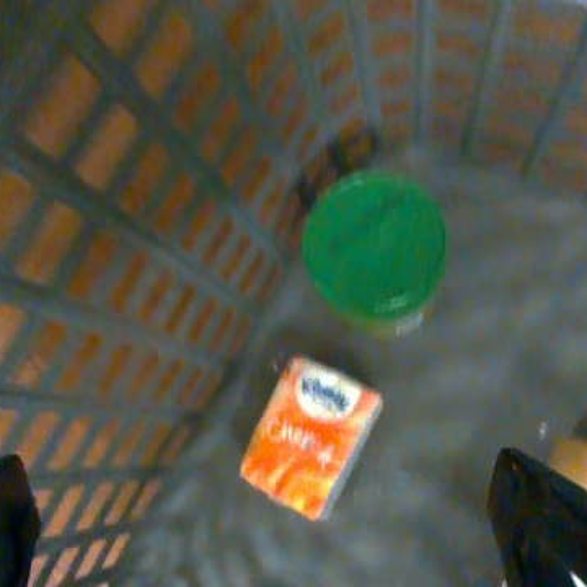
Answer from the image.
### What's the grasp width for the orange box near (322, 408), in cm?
5.4 centimetres

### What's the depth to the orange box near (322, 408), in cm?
28.7 centimetres

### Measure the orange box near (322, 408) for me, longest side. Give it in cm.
7.7 centimetres

